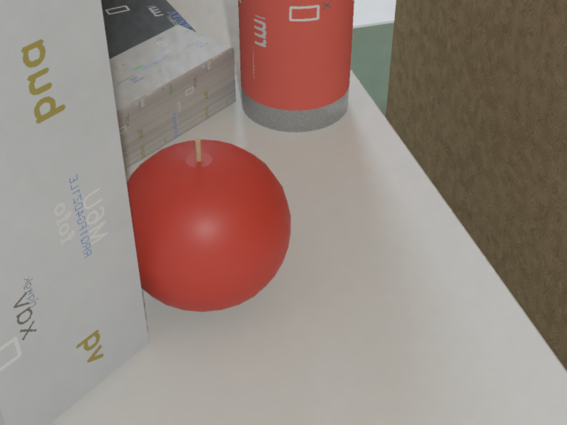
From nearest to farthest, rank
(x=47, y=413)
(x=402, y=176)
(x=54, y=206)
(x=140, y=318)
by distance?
(x=54, y=206) < (x=47, y=413) < (x=140, y=318) < (x=402, y=176)

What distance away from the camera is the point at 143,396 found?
0.36 m

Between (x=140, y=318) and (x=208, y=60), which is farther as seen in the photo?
(x=208, y=60)

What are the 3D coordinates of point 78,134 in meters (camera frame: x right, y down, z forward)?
(-0.069, -0.026, 0.293)

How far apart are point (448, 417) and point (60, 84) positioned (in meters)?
0.20

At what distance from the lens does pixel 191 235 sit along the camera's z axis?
1.139 ft

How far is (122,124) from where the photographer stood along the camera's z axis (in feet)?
1.51

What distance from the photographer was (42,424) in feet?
1.12

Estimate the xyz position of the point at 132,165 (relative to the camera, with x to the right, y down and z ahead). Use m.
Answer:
(-0.084, -0.026, 0.481)

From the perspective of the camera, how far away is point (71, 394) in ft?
1.14

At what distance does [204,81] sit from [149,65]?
3.3cm

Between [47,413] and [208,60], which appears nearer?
[47,413]

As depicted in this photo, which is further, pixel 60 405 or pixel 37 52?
pixel 60 405

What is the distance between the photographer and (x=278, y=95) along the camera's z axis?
0.49m

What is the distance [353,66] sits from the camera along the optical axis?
2.10 metres

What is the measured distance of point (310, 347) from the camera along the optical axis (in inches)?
14.86

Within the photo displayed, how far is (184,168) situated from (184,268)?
1.64 inches

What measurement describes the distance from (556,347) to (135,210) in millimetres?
633

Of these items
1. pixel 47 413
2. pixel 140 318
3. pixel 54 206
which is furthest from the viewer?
pixel 140 318

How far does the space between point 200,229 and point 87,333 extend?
6.0 cm

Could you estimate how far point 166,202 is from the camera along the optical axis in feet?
1.15

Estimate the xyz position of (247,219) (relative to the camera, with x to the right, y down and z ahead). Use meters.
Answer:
(-0.015, 0.003, 0.353)
